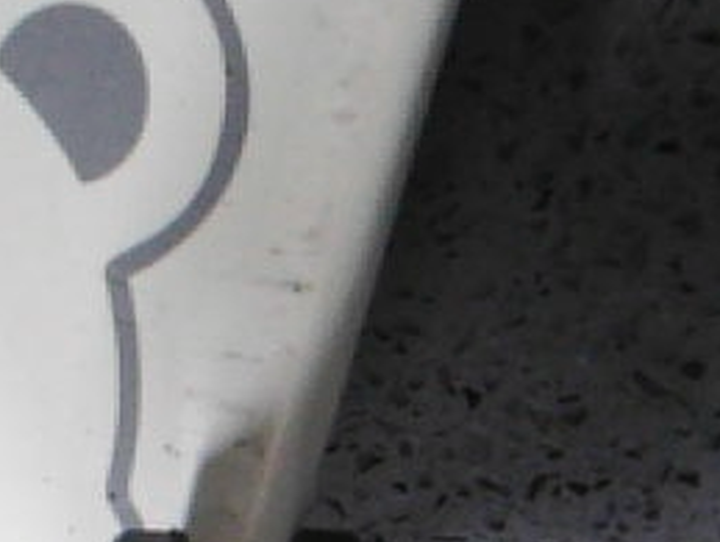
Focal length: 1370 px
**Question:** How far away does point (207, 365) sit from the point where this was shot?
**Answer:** 13.6 cm

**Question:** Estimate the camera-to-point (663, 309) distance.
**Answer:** 12.8 cm

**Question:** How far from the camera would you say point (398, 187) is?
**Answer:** 13.1 cm

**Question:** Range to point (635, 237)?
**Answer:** 12.8 cm

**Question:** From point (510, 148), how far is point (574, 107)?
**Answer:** 0.7 cm

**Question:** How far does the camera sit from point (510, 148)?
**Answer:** 13.0 cm

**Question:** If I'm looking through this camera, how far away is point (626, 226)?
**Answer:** 12.8 cm

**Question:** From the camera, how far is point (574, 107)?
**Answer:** 12.8 cm

